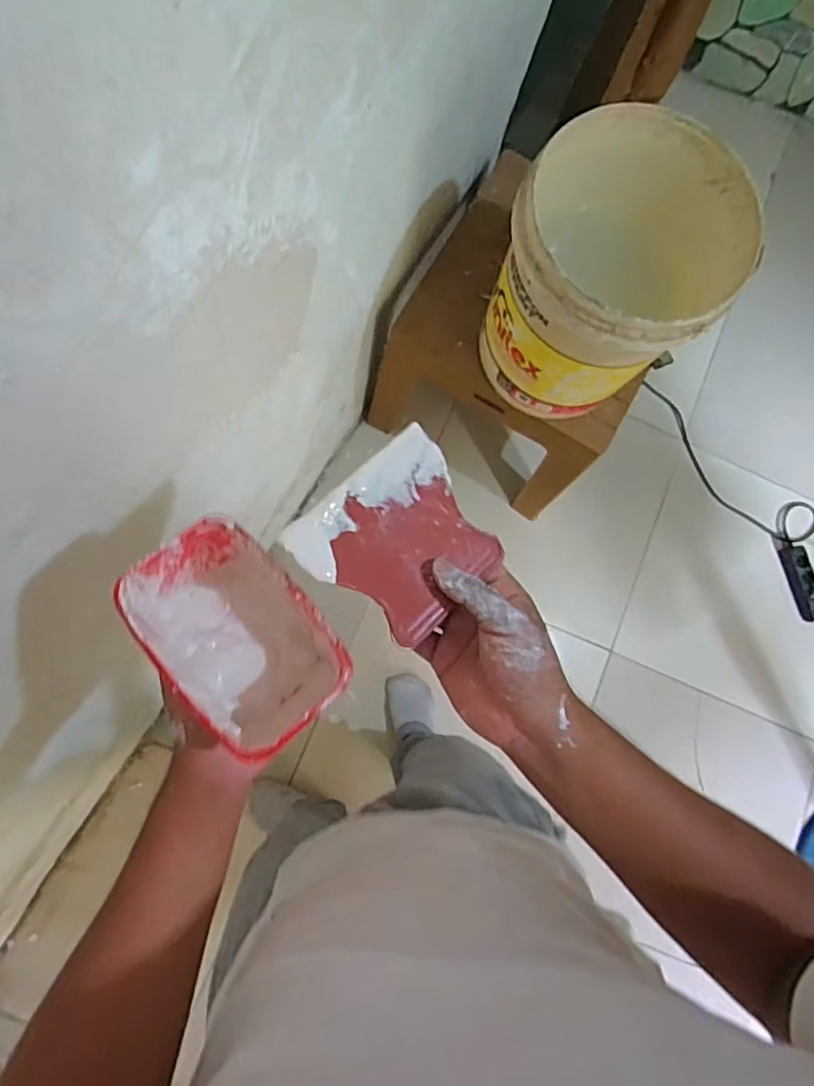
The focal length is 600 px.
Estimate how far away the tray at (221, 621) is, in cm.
43.8
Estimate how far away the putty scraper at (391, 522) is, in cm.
38.7
